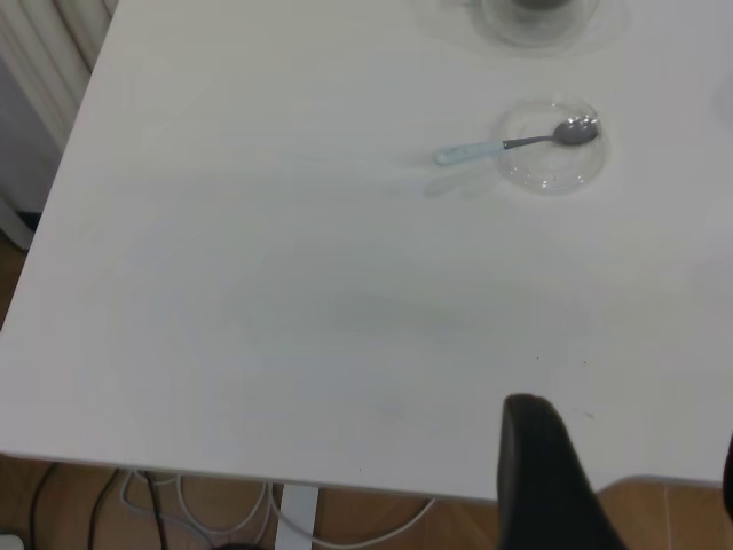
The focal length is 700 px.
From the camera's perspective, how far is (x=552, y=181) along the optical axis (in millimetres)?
543

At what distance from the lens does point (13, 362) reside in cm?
49.3

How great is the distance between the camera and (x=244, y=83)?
59.6cm

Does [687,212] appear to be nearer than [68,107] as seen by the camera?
Yes

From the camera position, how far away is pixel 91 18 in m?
0.778

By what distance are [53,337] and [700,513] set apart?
1.133 meters

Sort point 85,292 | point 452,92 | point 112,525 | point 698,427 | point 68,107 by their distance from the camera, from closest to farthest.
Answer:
point 698,427 < point 85,292 < point 452,92 < point 68,107 < point 112,525

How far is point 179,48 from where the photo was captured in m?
0.615

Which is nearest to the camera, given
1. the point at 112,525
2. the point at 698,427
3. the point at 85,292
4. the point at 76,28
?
the point at 698,427

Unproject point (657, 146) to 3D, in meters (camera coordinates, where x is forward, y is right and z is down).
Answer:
(0.554, 0.222, -0.108)

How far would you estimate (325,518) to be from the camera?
1.269 meters

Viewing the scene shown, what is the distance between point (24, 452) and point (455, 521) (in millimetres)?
929

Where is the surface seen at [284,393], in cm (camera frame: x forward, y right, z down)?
(47.7, -6.1, 7.5)

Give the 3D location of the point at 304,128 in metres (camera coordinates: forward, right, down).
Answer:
(0.574, -0.057, -0.126)

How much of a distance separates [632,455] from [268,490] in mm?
977

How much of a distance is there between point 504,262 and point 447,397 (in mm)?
111

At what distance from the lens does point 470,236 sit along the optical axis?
0.525m

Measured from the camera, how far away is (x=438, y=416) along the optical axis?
1.531 ft

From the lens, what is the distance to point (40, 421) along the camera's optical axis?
474 millimetres

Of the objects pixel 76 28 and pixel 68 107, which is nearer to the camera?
pixel 76 28

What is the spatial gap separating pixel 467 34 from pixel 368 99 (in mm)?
109

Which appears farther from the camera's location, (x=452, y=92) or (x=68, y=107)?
(x=68, y=107)

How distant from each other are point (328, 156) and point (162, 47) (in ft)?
0.620
